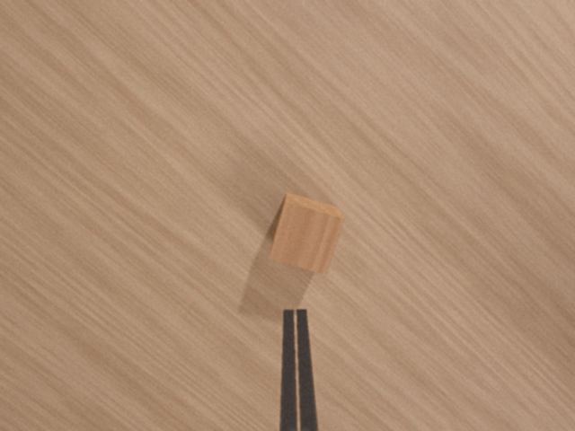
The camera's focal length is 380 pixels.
Aligning the claw with the surface at [324, 13] in the gripper's own frame takes 0.8 in right and 5.2 in up.
The end effector reaches the surface at [234, 65] with its fingertips after moving 1.5 in left, 4.0 in up and 6.1 in forward.
To land the fingertips on the surface at [560, 392], translate the gripper 8.1 in right, 5.4 in down and 5.8 in forward.
Distance from the fingertips to the cube at [306, 233]: 4.5 in.
The approach-axis offset between the TCP and the surface at [324, 13] is 6.1 in.
